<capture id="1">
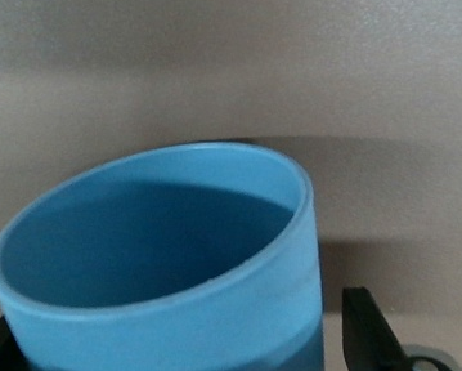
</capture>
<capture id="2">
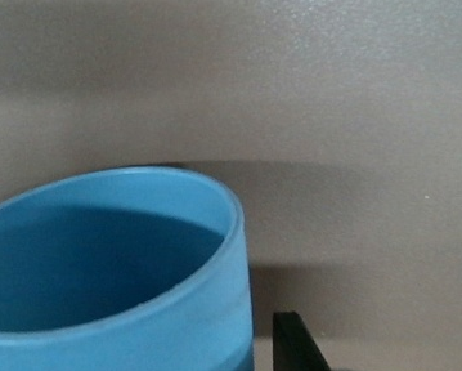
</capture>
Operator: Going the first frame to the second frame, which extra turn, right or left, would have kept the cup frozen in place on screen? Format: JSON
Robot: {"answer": "left"}
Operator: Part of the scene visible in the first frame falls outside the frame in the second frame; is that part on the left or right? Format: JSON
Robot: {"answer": "left"}
